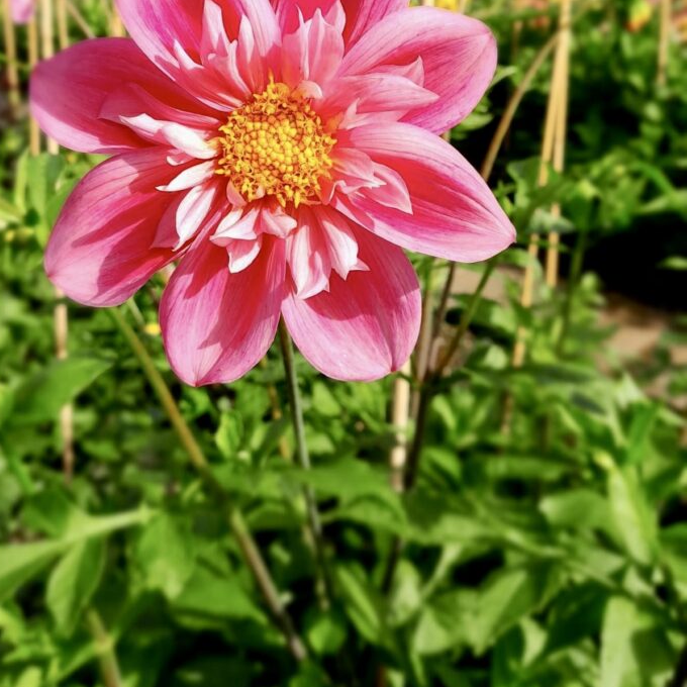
[INFO] the dark pink petal at (102, 95) real width: 0.9 in
[INFO] range to the dark pink petal at (102, 95): 9.0 in
